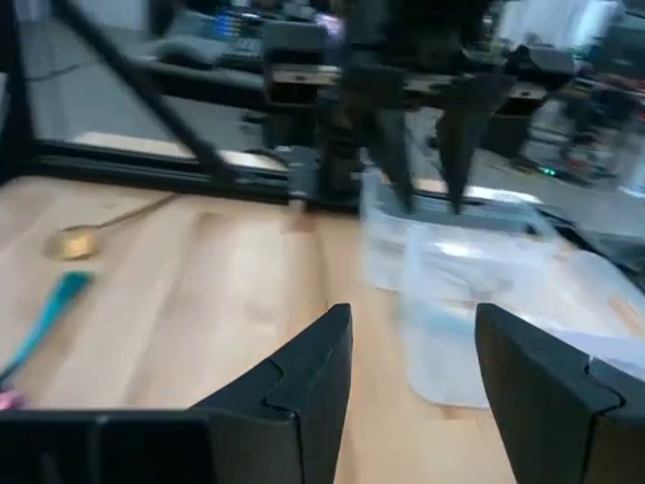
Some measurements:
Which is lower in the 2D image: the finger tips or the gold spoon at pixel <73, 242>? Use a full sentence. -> The finger tips are lower in the 2D image.
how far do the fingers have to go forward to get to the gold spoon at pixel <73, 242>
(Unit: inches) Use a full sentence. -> The approach depth from the fingertips to the gold spoon at pixel <73, 242> is about 10.4 in.
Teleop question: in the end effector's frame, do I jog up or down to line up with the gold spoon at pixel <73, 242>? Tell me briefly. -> Move the gripper down.
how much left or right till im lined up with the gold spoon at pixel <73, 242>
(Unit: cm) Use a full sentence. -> Seen from the wrist camera, the gold spoon at pixel <73, 242> is offset from the fingertips by 28.3 cm to the left.
